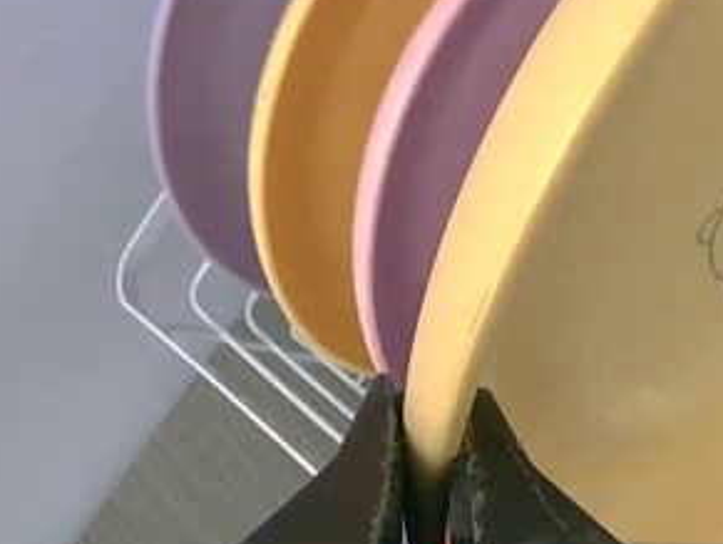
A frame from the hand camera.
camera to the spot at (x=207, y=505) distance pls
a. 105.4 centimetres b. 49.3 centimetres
b. 49.3 centimetres
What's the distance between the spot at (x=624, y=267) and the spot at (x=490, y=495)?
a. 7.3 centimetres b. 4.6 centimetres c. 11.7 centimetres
a. 7.3 centimetres
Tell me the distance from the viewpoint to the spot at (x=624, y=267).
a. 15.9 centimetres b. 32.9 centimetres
a. 15.9 centimetres
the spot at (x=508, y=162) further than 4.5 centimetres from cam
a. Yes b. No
a. Yes
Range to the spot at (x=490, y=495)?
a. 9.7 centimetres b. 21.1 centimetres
a. 9.7 centimetres
